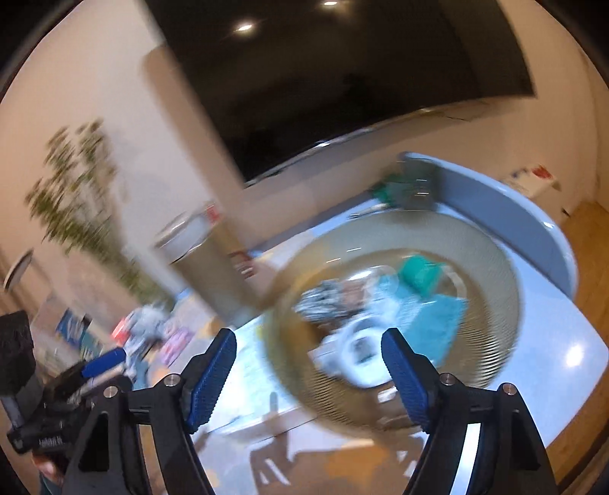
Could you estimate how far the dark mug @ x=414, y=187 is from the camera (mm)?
The depth is 329 millimeters.
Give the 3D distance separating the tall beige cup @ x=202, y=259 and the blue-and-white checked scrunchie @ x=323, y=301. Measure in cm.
Roughly 14.1 centimeters.
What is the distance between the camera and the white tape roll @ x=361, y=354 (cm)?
That's 21.4 centimeters.
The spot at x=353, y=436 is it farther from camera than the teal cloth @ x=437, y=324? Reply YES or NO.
NO
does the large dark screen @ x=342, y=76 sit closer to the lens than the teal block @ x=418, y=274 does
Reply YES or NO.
NO
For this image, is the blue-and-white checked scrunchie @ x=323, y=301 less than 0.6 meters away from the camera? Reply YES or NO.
YES
